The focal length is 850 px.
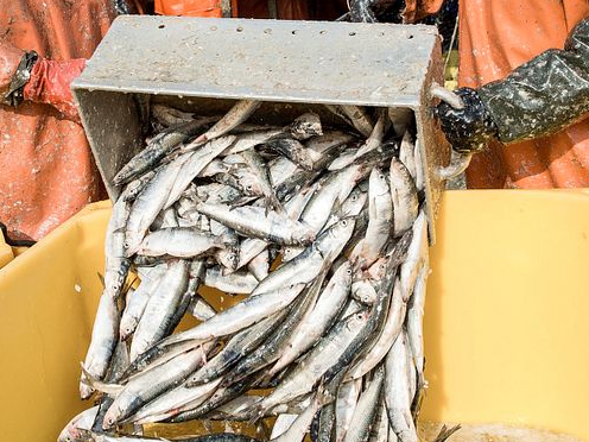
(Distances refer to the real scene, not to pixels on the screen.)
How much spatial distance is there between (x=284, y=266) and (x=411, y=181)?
44 centimetres

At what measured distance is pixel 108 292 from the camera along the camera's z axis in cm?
255

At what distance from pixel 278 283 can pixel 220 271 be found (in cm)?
30

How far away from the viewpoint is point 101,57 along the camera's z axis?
2.53 m

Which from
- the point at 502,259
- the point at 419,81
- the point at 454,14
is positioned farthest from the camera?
the point at 454,14

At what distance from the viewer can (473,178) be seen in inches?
134

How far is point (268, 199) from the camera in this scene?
2.52 metres

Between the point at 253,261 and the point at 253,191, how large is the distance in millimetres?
222

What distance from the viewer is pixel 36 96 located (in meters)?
3.31

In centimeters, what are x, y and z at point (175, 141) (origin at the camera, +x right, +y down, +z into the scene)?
(-39, -26, 276)

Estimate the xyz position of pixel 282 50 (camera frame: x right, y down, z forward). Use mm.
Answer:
(-36, -490, 2439)

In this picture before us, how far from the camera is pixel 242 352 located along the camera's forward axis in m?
2.26

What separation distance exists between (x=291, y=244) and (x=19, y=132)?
65.1 inches

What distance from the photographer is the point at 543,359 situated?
8.81 ft

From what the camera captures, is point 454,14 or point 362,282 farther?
point 454,14

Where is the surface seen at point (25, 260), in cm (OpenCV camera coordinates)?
(-79, 12, 249)

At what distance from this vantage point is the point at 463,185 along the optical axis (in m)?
5.39

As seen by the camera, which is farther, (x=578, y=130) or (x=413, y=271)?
(x=578, y=130)

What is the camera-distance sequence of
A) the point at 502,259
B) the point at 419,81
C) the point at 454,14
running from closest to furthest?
the point at 419,81 < the point at 502,259 < the point at 454,14

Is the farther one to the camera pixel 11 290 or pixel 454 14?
pixel 454 14

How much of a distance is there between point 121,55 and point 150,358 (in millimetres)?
901

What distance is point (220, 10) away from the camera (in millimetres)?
6267

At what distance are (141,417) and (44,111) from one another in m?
1.71
